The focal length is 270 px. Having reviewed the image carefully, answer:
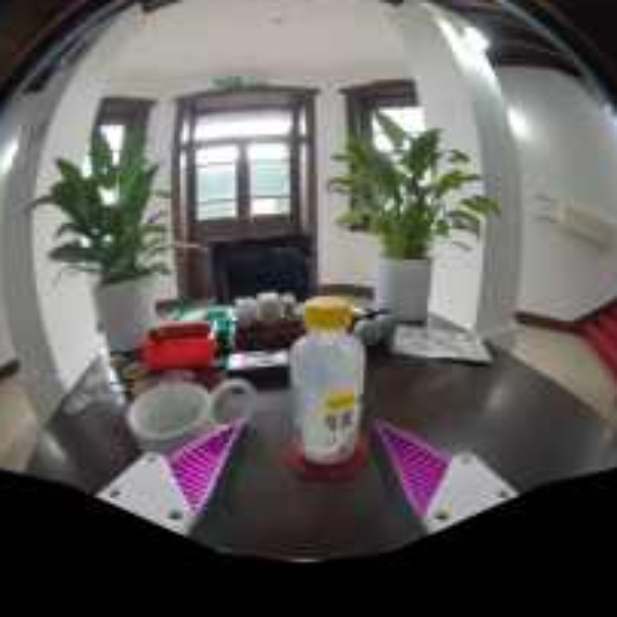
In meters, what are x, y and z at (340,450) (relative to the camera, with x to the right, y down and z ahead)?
(0.032, 0.139, 0.235)

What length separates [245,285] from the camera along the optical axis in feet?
3.420

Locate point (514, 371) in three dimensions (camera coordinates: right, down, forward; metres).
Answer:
(0.395, 0.114, 0.384)

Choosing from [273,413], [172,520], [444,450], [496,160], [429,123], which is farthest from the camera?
[429,123]

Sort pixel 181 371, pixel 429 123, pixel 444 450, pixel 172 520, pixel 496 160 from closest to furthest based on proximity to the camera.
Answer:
pixel 172 520 < pixel 444 450 < pixel 181 371 < pixel 496 160 < pixel 429 123

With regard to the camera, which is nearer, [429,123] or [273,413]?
[273,413]

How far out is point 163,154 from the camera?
2.791m

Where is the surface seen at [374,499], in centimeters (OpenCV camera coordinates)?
(6.3, 17.9, 19.9)

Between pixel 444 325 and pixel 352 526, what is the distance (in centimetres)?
55.8

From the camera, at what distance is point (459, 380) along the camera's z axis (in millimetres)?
384

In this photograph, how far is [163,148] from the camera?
275.9 cm

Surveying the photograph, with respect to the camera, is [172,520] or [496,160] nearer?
[172,520]

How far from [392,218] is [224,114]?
12.600 feet

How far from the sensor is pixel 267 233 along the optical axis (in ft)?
12.167

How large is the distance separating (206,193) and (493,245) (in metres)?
3.589

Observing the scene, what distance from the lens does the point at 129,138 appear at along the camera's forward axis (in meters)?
0.368

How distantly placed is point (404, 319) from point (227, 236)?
11.285ft

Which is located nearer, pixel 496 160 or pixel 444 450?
pixel 444 450

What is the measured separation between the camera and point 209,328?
1.678 feet

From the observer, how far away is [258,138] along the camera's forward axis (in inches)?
127.78

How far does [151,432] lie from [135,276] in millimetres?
407

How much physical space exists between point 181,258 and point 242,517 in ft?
11.752

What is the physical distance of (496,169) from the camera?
982mm
